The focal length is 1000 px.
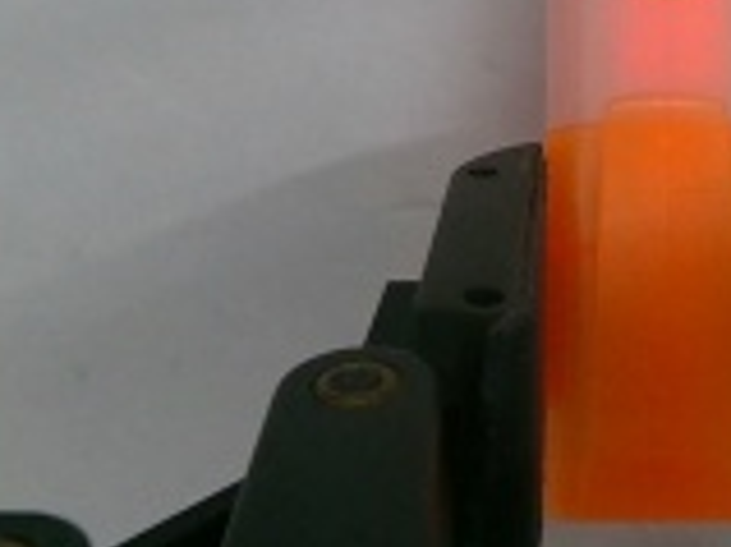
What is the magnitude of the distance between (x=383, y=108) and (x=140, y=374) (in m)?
0.042

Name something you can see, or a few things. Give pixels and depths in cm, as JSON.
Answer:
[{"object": "highlighter", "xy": [664, 296], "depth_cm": 8.8}]

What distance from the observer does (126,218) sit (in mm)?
125

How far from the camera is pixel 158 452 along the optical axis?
0.123 meters

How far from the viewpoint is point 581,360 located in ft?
0.296

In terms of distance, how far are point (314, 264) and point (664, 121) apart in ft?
0.161

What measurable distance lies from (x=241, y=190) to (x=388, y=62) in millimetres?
23

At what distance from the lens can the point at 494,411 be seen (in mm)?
75

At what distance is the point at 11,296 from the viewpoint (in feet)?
0.412

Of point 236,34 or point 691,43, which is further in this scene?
point 236,34

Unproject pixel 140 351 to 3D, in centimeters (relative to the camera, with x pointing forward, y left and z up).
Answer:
(12.4, 2.5, -0.9)

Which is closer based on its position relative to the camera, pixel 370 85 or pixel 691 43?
pixel 691 43

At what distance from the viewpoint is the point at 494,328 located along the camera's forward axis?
0.074 meters

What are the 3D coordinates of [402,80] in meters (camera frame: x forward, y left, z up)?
(0.123, -0.005, 0.024)

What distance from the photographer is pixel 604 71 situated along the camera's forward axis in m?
0.090

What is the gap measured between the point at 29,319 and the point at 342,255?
3.6 centimetres

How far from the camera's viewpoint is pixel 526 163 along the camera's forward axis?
0.096 m
